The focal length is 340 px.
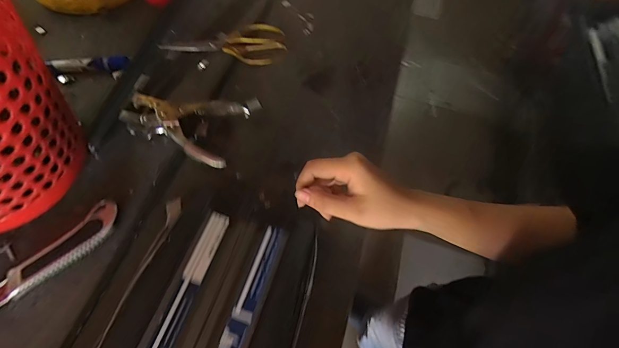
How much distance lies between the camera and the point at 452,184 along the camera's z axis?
73.09 inches

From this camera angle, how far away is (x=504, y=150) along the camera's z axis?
5.775ft

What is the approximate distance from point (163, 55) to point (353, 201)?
0.381m

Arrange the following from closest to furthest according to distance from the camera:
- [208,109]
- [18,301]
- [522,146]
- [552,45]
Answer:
[18,301], [208,109], [552,45], [522,146]

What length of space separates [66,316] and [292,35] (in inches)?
19.64

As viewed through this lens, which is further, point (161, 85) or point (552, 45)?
point (552, 45)

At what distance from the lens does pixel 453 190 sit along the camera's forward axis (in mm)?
1860

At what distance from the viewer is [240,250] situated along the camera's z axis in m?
0.372

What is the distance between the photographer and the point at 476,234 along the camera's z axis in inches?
14.29

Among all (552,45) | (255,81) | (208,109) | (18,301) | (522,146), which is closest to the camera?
(18,301)

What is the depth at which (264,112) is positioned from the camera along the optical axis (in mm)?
500

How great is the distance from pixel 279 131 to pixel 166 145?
0.500ft

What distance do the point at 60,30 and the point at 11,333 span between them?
441 millimetres

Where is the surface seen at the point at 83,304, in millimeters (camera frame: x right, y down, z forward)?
(-232, 135, 347)

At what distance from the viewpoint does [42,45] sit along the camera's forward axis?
52.0 centimetres

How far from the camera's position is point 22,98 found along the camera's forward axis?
0.955 ft

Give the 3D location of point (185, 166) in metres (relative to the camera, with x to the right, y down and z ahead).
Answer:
(-0.158, -0.010, 0.430)

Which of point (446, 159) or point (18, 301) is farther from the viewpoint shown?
point (446, 159)

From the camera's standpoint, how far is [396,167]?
186.0cm

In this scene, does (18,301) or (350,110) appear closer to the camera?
(18,301)

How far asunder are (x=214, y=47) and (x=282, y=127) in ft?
0.566

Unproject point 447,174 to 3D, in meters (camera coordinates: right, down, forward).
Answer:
(0.755, 0.001, 1.851)

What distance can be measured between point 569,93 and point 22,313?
186.1 centimetres
